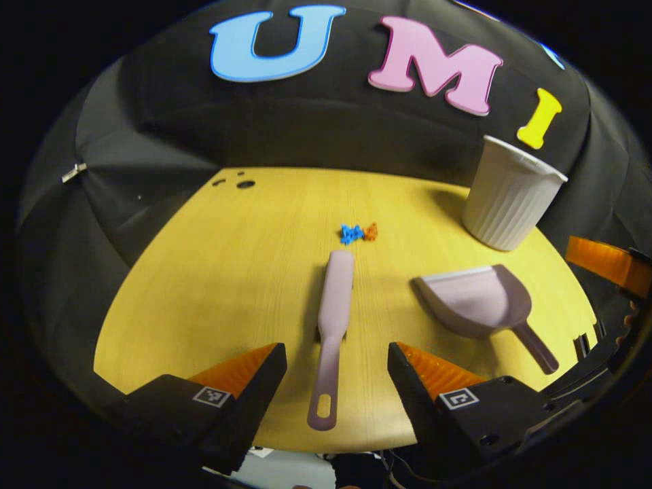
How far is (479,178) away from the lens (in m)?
0.380

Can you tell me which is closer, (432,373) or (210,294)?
(432,373)

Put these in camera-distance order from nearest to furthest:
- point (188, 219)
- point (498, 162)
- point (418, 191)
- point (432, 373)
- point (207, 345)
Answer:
1. point (432, 373)
2. point (207, 345)
3. point (498, 162)
4. point (188, 219)
5. point (418, 191)

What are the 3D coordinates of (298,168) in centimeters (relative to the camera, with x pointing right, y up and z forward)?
(-8.6, 26.2, 62.3)

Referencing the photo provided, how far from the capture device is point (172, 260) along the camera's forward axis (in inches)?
12.57

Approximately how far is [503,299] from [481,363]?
15.1 cm

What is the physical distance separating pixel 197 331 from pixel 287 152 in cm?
54.1

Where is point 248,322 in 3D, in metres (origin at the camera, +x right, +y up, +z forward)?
(-0.101, -0.113, 0.250)

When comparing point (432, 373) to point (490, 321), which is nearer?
point (432, 373)

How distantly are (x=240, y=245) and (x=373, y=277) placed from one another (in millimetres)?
233

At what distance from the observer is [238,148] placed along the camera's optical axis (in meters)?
0.528

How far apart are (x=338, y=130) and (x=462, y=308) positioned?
0.532 metres

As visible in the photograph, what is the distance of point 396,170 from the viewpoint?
0.616m

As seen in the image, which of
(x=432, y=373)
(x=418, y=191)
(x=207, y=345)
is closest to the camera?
(x=432, y=373)

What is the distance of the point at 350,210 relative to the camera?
0.463m

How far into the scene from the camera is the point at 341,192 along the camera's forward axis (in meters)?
0.524

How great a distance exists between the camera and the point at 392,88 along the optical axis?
1.236 feet

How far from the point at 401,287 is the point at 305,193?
1.091 ft

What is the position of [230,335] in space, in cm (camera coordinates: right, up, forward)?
(-12.1, -12.8, 23.2)

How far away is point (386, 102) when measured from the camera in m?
0.415

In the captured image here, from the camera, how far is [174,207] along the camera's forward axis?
0.467 meters

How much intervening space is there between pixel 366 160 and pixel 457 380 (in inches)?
24.62

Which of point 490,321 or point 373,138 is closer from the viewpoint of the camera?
point 490,321
